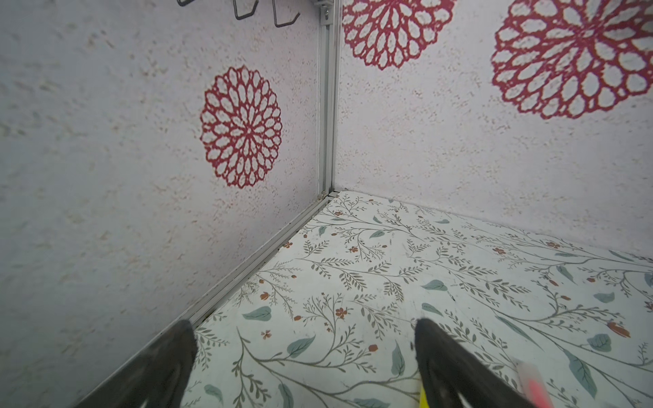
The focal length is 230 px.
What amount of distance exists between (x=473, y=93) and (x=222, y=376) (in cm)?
53.0

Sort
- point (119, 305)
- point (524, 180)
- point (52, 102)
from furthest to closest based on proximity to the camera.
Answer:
1. point (524, 180)
2. point (119, 305)
3. point (52, 102)

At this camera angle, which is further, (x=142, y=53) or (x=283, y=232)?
(x=283, y=232)

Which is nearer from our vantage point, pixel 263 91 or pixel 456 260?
pixel 456 260

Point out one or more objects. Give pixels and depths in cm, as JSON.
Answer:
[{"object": "pink pen", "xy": [536, 392], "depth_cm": 19.4}]

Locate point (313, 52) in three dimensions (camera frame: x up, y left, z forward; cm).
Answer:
(27.8, -1.2, 45.5)

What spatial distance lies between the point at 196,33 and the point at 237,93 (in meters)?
0.08

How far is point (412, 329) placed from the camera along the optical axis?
24.7cm

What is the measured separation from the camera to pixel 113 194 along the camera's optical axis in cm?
23.0

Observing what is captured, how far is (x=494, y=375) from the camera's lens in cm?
6.8

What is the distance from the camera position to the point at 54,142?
18.8 centimetres

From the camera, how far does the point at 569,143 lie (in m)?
0.36

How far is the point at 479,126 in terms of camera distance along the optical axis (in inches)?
16.21

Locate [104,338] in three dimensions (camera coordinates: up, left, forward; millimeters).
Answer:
(-140, 221, 250)

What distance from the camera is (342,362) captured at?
0.722 ft

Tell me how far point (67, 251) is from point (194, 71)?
0.704 ft

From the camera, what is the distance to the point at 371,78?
477 mm

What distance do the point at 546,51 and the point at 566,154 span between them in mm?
153
